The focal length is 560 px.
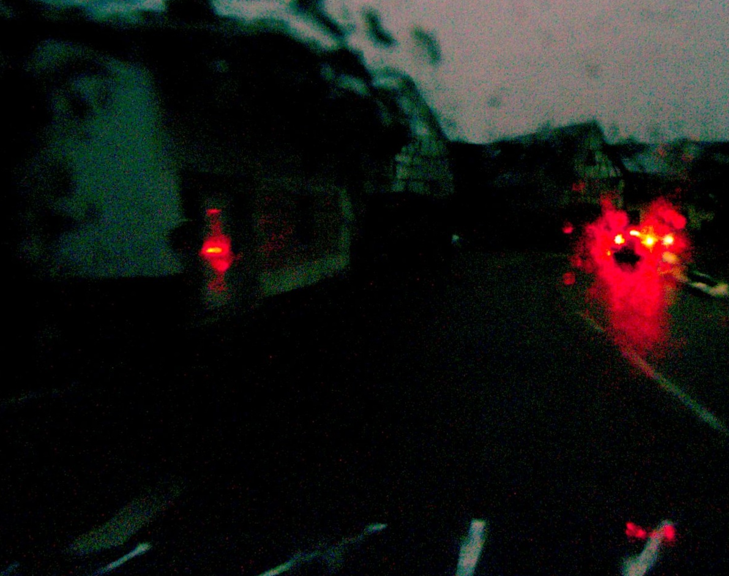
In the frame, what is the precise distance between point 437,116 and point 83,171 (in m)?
28.2

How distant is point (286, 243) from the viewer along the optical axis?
1276 cm

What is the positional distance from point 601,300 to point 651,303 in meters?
1.11

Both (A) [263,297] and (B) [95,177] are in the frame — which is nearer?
(B) [95,177]

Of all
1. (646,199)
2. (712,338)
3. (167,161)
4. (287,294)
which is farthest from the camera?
(646,199)

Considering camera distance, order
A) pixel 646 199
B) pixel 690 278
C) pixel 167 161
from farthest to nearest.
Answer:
pixel 646 199, pixel 690 278, pixel 167 161

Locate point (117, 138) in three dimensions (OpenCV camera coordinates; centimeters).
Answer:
(-327, -209, 840)

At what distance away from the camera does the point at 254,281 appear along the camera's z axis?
1166cm

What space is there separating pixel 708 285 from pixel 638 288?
1.82 metres

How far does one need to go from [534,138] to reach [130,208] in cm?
3808

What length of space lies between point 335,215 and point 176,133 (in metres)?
6.72

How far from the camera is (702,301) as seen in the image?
1171 cm

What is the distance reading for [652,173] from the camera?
42832 mm

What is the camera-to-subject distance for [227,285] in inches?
431

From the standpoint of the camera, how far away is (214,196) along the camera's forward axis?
1030 cm

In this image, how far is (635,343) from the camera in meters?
7.48

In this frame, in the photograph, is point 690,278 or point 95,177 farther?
point 690,278

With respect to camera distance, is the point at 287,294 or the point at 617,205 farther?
the point at 617,205

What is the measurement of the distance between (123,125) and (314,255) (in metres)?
6.69

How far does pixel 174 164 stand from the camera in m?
9.18

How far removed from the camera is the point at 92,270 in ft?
28.1

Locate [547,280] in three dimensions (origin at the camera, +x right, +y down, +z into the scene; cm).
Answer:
(592, -23, 1714)

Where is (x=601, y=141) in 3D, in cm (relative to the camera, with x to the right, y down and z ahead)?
(1681, -1030, 3640)
